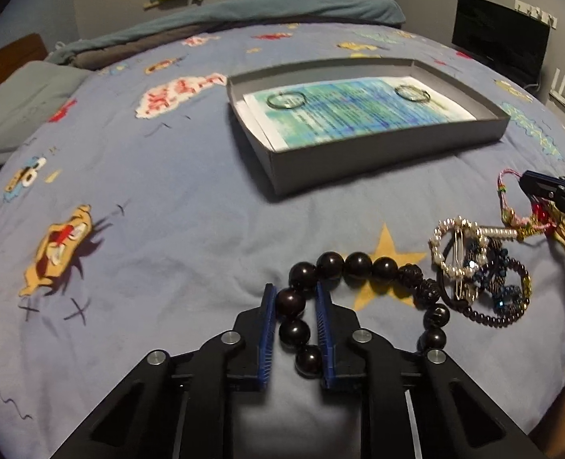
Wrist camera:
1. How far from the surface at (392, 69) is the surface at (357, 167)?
It's about 26.4 cm.
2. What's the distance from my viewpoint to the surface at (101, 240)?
Around 14.7 cm.
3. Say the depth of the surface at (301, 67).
It's 26.4 cm away.
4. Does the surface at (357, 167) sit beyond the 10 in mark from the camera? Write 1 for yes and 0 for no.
0
